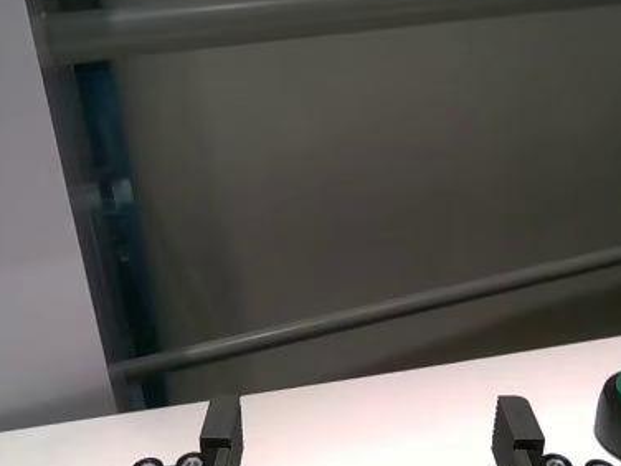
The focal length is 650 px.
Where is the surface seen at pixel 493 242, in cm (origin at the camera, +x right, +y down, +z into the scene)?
(27.7, 1.4, 97.1)

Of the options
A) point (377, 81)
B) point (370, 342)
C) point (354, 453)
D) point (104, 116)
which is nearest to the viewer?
point (354, 453)

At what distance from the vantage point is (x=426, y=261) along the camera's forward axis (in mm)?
956

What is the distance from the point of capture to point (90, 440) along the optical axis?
1.539 feet

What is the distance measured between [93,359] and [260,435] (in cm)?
15.8

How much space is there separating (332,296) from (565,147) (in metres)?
0.413

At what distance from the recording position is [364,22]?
65.4cm

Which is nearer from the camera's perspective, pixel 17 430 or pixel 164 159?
pixel 17 430

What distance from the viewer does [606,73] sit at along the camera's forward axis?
0.937m

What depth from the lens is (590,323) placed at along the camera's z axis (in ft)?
3.519

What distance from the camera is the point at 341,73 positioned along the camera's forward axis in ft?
2.796

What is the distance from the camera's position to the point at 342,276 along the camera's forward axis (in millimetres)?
934

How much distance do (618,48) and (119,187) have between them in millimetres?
731

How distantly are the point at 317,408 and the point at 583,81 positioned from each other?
0.687 metres

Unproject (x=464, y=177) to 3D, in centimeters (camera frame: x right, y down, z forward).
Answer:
(22.4, -8.0, 93.2)

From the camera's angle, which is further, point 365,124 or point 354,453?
point 365,124

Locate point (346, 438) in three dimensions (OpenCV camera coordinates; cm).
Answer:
(2.5, 14.5, 45.5)

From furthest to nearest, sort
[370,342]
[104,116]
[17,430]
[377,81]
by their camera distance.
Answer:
[370,342]
[377,81]
[104,116]
[17,430]

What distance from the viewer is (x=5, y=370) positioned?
51.7 cm

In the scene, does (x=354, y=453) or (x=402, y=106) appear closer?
(x=354, y=453)

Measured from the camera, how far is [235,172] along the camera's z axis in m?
0.856

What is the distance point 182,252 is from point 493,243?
458 millimetres

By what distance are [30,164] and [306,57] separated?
0.444 metres
